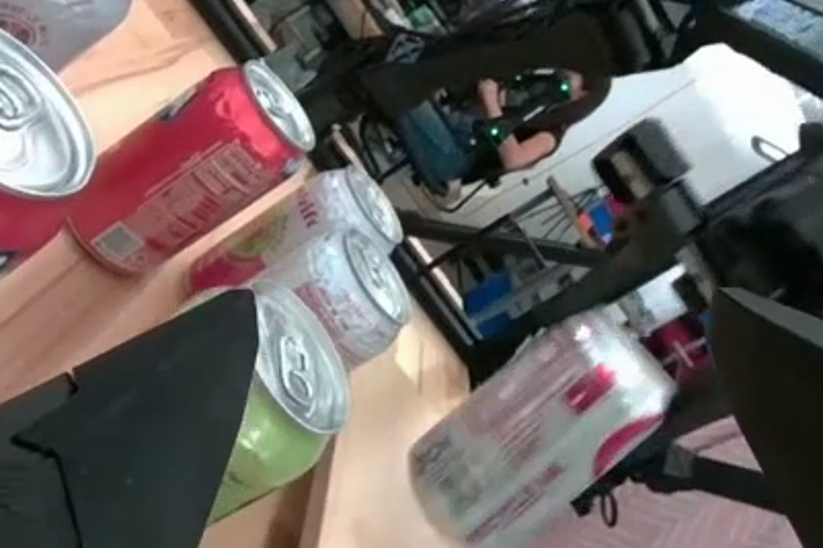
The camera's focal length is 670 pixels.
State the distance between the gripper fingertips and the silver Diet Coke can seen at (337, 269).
About 8.0 in.
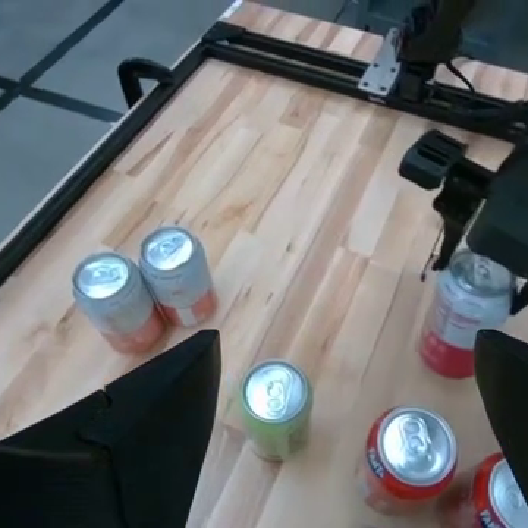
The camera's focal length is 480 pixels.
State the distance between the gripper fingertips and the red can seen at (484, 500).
About 11.0 in.
